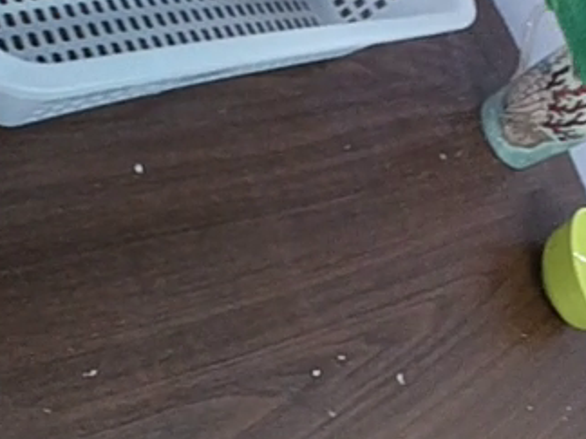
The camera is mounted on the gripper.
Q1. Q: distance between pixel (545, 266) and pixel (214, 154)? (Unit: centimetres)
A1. 31.6

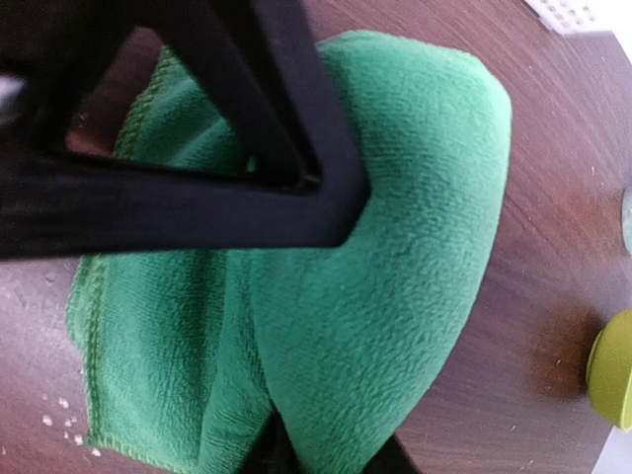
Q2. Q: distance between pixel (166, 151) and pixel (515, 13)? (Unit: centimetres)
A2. 26.7

